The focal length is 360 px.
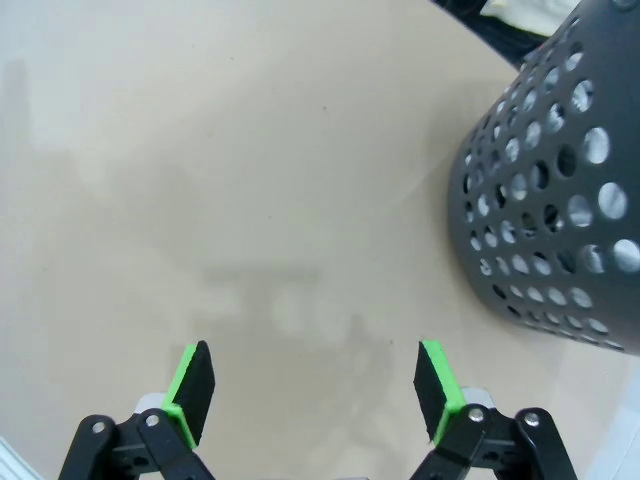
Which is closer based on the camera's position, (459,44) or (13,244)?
(13,244)

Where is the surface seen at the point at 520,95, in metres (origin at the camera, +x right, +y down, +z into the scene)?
(0.118, -0.091, 0.177)

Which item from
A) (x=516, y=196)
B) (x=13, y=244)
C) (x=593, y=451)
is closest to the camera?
(x=516, y=196)

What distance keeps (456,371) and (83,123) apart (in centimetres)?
36.6

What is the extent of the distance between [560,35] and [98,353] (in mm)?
355

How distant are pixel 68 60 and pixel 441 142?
347 millimetres

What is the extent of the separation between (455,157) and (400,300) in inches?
5.07

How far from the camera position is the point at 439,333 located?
273 mm

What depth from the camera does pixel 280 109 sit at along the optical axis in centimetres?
27.0

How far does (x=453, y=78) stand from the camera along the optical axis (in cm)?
30.7

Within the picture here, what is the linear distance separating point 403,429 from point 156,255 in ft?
0.752

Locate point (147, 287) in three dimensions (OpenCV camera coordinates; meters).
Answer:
(-0.121, 0.026, 0.236)

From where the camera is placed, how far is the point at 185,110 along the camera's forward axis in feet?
0.838

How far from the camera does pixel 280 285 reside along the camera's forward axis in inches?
10.02

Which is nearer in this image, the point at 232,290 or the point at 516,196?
the point at 516,196

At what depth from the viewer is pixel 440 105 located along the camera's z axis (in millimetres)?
299

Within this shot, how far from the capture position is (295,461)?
0.241 metres

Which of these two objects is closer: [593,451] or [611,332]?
[611,332]

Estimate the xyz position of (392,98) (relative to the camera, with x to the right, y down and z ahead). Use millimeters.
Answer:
(63, -131, 290)

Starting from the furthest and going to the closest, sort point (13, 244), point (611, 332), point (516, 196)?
point (13, 244)
point (516, 196)
point (611, 332)

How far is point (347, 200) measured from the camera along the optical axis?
0.890 ft

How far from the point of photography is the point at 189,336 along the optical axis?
9.37 inches

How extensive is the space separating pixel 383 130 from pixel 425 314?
0.498 ft
